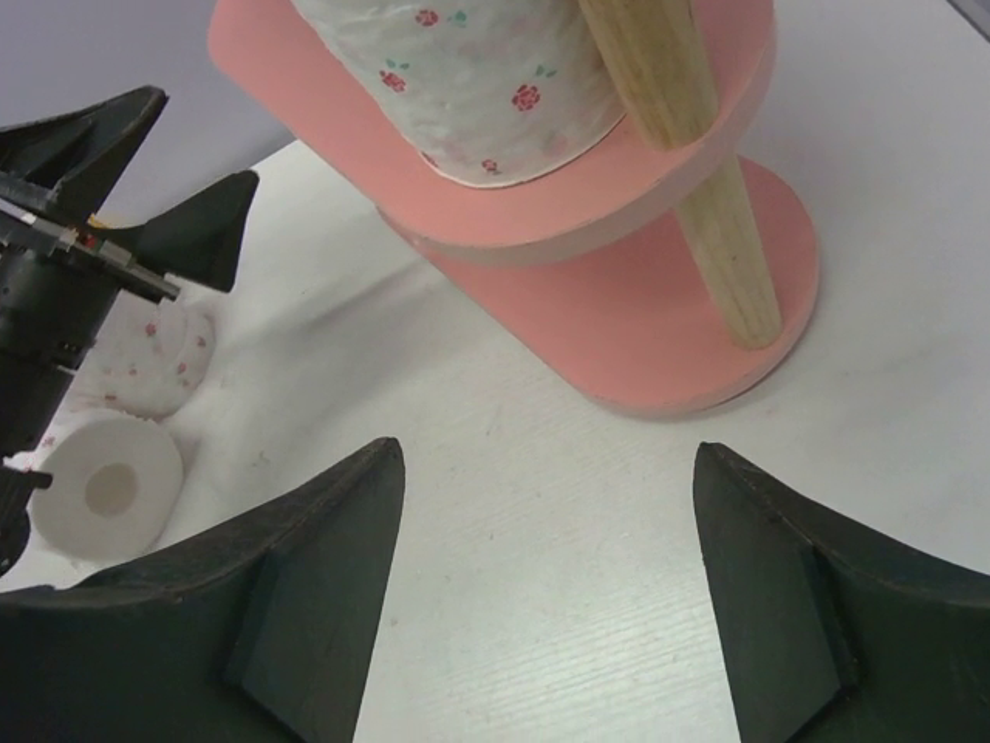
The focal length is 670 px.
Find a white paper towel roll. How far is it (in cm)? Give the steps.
Position in the image: (107, 452)
Endpoints: (99, 410), (99, 559)
Span in pixels = 559 - 410 = 149 px
Actual span ≈ 11.0 cm
Distance from the camera = focal length × actual span / span in pixels = 670 × 11.0 / 149 = 49.5 cm
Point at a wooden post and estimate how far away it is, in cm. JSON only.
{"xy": [662, 42], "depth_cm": 19.2}
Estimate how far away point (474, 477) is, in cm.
43.7
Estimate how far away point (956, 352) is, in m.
0.350
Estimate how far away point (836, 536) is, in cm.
9.0
